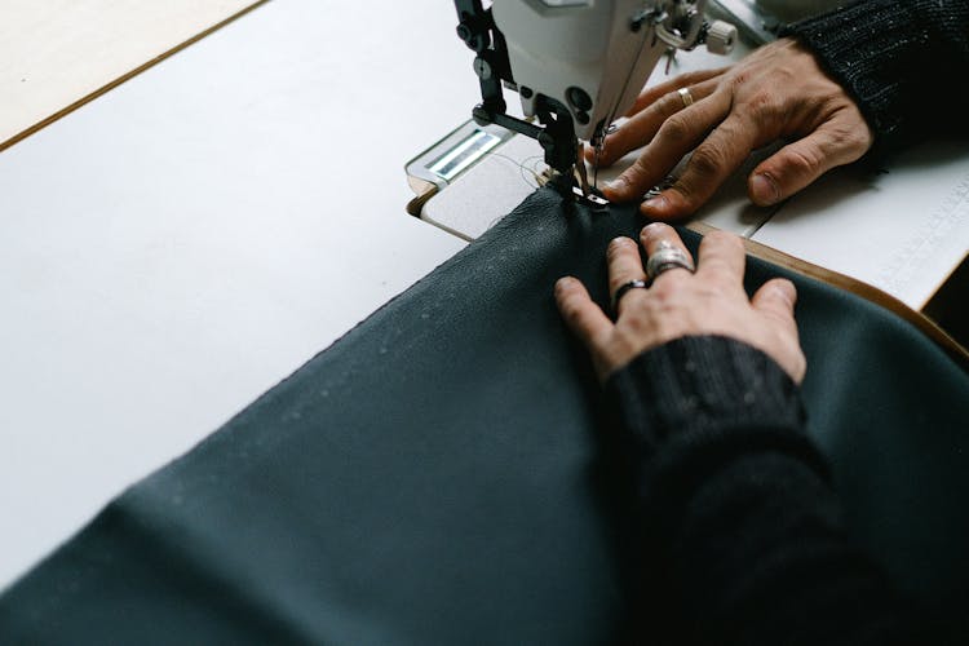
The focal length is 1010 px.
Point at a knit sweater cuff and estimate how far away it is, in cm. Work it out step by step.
Position in the image: (702, 390)
Edges: (609, 393), (795, 388)
Span in the image = √((795 − 609)² + (393 − 388)²) = 186 px
Physical span ≈ 9.5 cm
Depth = focal length × physical span ÷ span in the image = 1010 × 9.5 ÷ 186 = 51.6 cm
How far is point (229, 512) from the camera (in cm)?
52.0
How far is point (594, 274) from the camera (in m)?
0.62
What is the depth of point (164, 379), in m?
0.63
